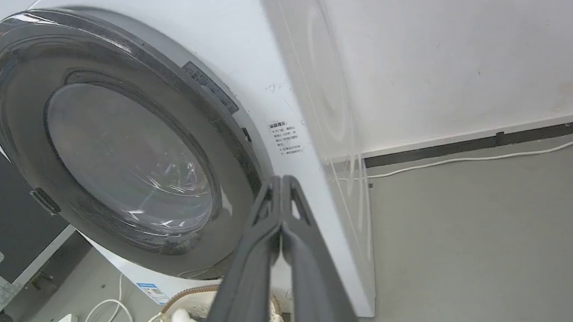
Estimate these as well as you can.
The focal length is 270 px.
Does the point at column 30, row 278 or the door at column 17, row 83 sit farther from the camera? The point at column 30, row 278.
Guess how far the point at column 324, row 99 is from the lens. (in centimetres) 43.3 centimetres.
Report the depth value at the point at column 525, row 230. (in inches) 23.9 inches.
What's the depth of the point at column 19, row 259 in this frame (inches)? 36.3 inches.
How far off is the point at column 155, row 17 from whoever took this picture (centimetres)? 28.0 centimetres.
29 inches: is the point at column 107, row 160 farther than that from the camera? No.
